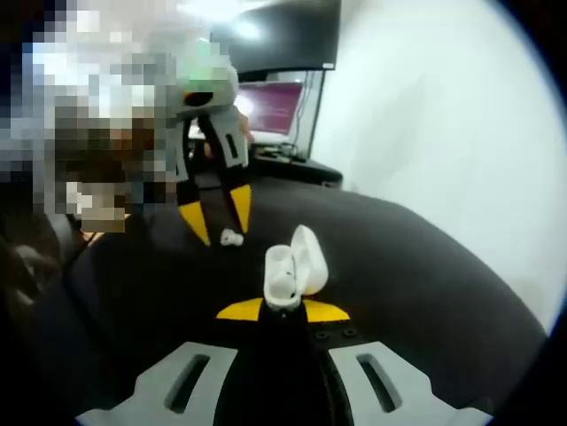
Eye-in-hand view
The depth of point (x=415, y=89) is 489 mm.
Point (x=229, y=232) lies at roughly 184 mm from the camera.
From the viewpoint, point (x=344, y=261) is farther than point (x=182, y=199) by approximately 48 mm.
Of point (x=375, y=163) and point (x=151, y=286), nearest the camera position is point (x=151, y=286).
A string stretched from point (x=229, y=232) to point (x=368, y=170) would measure 913 mm.
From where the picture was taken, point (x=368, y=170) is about 901 mm away.
